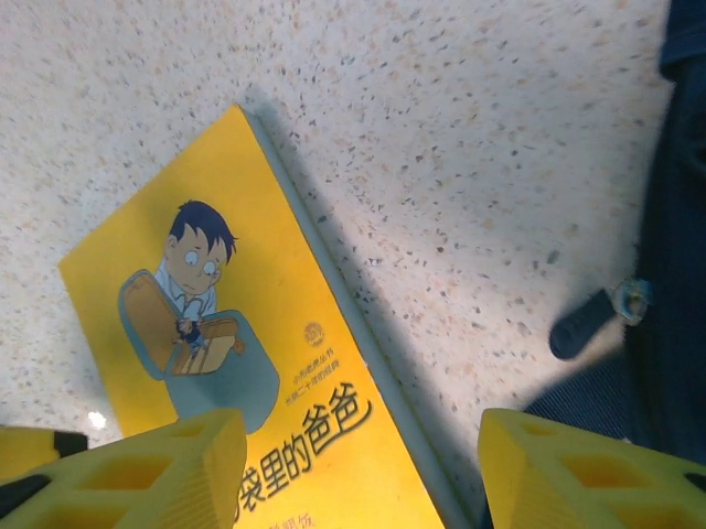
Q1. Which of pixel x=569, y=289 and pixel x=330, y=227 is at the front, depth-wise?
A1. pixel x=569, y=289

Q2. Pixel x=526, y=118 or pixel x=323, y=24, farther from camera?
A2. pixel x=323, y=24

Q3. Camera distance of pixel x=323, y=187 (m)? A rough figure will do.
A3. 0.19 meters

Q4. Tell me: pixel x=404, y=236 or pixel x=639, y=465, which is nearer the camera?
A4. pixel x=639, y=465

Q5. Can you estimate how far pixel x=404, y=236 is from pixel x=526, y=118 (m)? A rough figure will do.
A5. 0.06 meters

